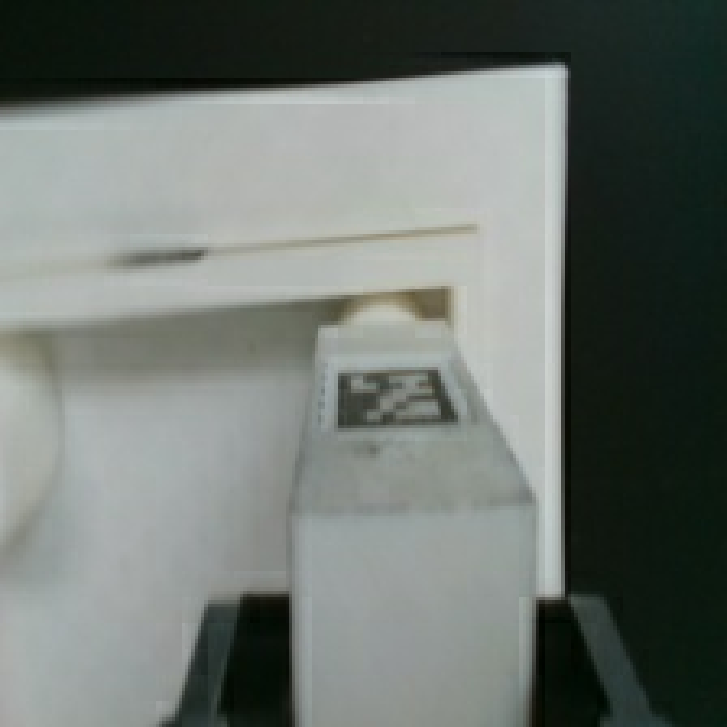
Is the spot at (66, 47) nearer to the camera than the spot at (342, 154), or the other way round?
spot at (342, 154)
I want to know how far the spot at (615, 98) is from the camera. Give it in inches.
5.8
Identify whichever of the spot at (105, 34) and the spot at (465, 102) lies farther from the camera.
spot at (105, 34)
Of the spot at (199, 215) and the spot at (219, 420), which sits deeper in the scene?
spot at (219, 420)
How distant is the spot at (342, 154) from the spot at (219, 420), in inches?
2.6
